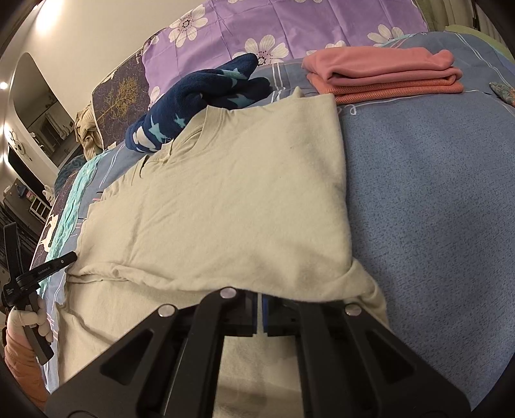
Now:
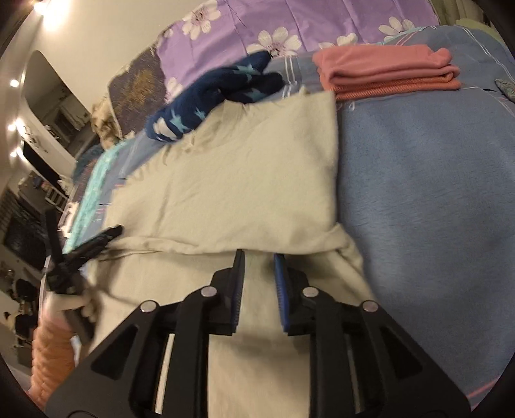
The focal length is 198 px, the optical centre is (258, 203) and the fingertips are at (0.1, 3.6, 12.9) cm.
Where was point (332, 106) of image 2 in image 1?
[333, 109]
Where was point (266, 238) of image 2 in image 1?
[262, 275]
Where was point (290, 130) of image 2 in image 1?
[284, 137]
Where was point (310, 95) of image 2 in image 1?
[306, 98]
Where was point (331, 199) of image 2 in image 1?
[344, 227]
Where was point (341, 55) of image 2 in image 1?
[336, 56]
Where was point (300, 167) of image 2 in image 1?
[300, 183]
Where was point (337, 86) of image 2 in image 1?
[336, 88]
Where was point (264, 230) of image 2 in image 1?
[258, 263]
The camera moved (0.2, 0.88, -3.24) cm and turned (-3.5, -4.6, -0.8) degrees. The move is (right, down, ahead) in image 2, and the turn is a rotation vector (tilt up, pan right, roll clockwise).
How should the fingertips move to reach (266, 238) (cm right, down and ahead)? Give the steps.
Same point in image 1: (262, 275)
Lens distortion: too large to triangulate
Depth by eye: about 12.7 cm
Right of the camera = (x - centre x) * depth / focal length = (266 - 258) * 12.7 / 198 = 0.5 cm
Down from the camera = (y - centre y) * depth / focal length = (238 - 203) * 12.7 / 198 = 2.2 cm
Offset = (right, down, depth) - fingertips = (0.5, 2.2, 12.7) - (0.1, 3.6, 12.9) = (0.4, -1.4, -0.2) cm
Between the fingers? maybe
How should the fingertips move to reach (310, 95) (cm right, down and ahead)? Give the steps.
Same point in image 1: (306, 98)
Lens distortion: too large to triangulate
Depth by eye: about 18.9 cm
Right of the camera: about 5.8 cm
Down from the camera: about -11.8 cm
Offset = (right, down, depth) - fingertips = (5.8, -11.8, 18.9) - (0.1, 3.6, 12.9) = (5.7, -15.4, 6.0) cm
Between the fingers? no
